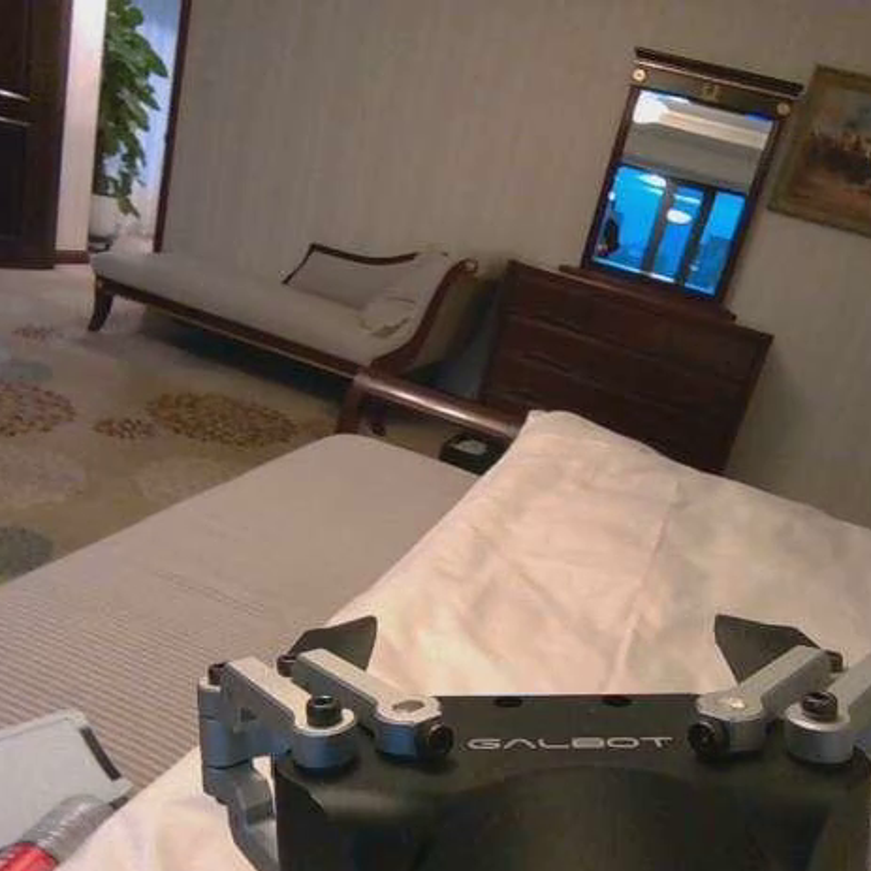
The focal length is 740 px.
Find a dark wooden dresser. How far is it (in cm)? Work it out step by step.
Location: (651, 367)
Endpoints: (500, 327), (747, 400)
Size in the image = √((747 − 500)² + (400 − 327)²) = 258 px
Real size ≈ 110.1 cm
Depth = focal length × real size / size in the image = 740 × 110.1 / 258 = 315.8 cm
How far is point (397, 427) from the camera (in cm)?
345.1
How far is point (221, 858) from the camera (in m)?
0.49
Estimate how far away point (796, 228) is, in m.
3.34
